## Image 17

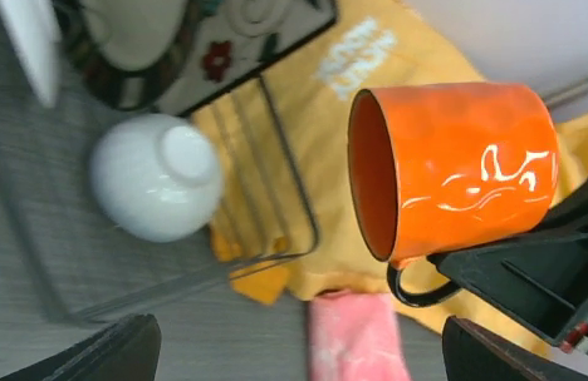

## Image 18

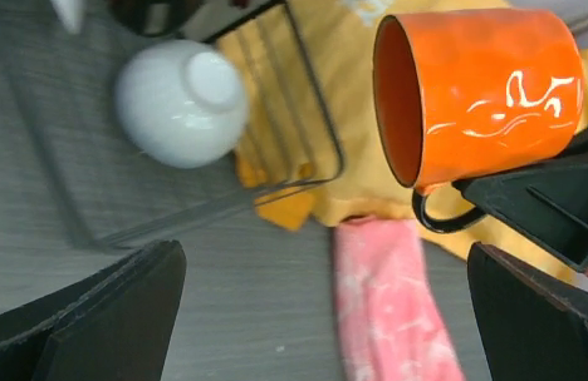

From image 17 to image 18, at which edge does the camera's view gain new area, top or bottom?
bottom
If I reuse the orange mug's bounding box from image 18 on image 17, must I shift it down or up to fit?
down
